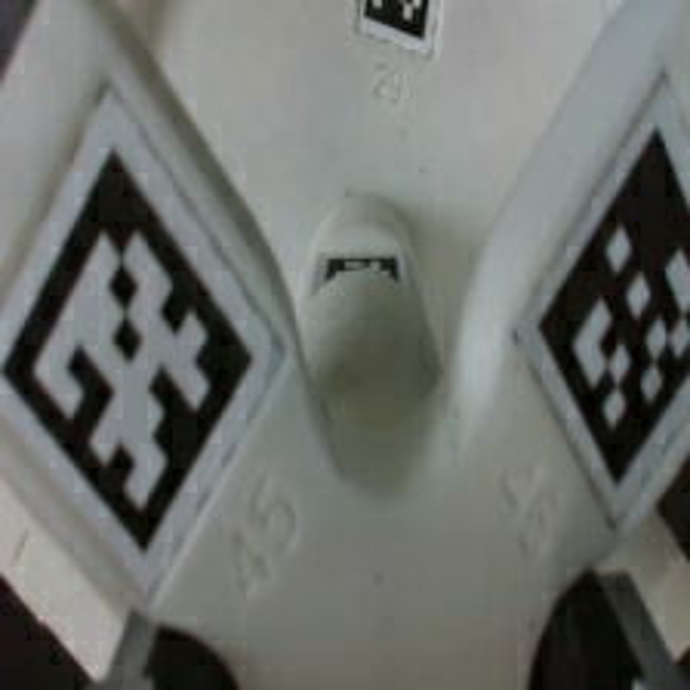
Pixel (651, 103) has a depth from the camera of 5.7 centimeters.
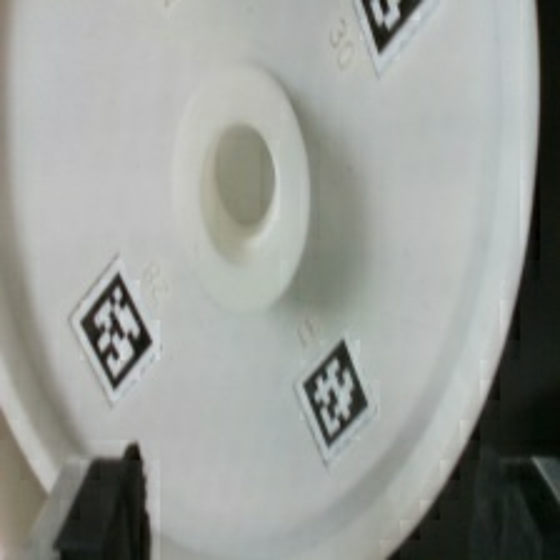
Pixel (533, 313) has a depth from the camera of 16.1 centimeters.
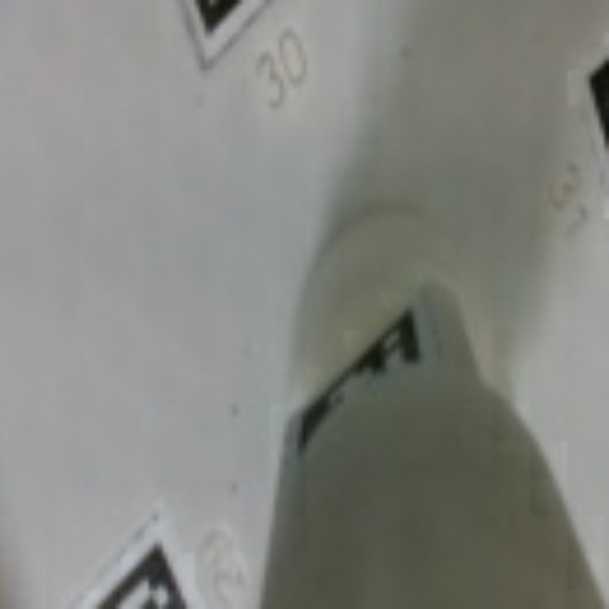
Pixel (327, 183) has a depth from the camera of 14.7 centimeters.
